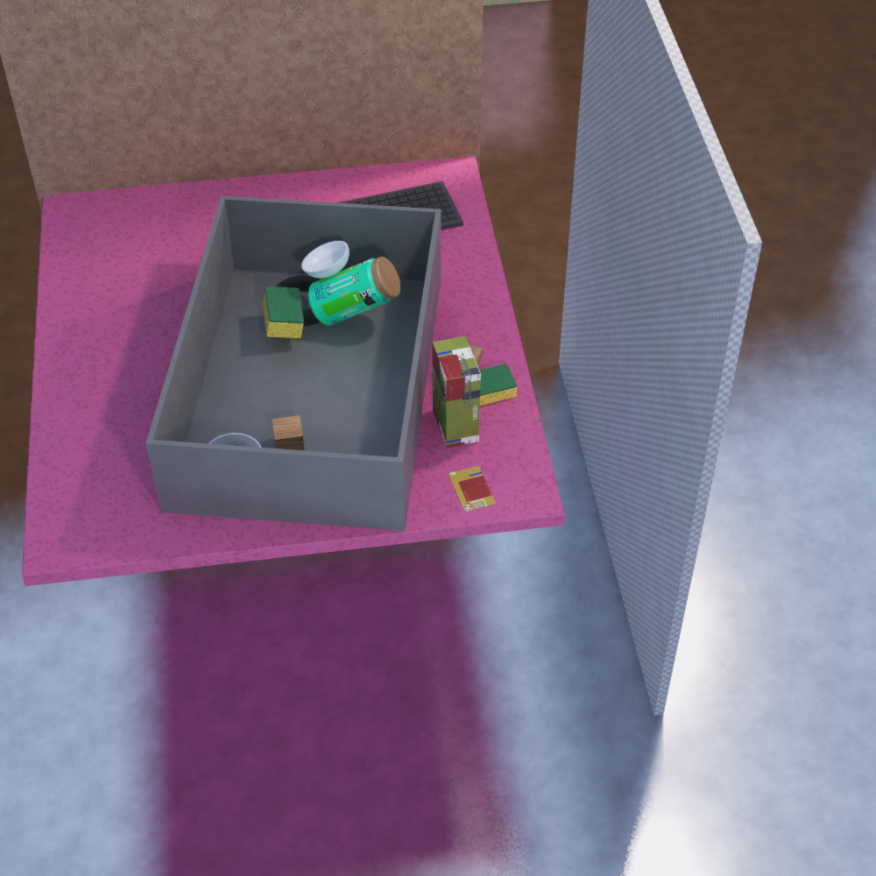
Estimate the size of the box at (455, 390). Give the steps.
Actual span ≈ 18.8 cm
Endpoints: (455, 337), (457, 445)
Apparent span = √((457 − 455)² + (445 − 337)²) = 108 px
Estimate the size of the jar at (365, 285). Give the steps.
Actual span ≈ 16.5 cm
Endpoints: (311, 308), (397, 273)
Apparent span = √((397 − 311)² + (308 − 273)²) = 93 px
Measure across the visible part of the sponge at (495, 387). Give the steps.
Actual span ≈ 6.1 cm
Endpoints: (491, 367), (499, 400)
Apparent span = √((499 − 491)² + (400 − 367)²) = 34 px
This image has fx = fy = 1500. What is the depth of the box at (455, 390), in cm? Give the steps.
Depth = focal length × actual span ÷ apparent span = 1500 × 18.8 ÷ 108 = 261.1 cm
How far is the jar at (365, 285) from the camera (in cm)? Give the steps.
Depth = focal length × actual span ÷ apparent span = 1500 × 16.5 ÷ 93 = 266.1 cm
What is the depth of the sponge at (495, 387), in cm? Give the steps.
Depth = focal length × actual span ÷ apparent span = 1500 × 6.1 ÷ 34 = 269.1 cm
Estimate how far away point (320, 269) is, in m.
2.688
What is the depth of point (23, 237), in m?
3.886
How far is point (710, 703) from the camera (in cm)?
295.3
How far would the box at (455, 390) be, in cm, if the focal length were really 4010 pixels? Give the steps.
Depth = focal length × actual span ÷ apparent span = 4010 × 18.8 ÷ 108 = 698.0 cm
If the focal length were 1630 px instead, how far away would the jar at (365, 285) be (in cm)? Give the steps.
Depth = focal length × actual span ÷ apparent span = 1630 × 16.5 ÷ 93 = 289.2 cm
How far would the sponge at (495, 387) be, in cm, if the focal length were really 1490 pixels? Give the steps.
Depth = focal length × actual span ÷ apparent span = 1490 × 6.1 ÷ 34 = 267.3 cm
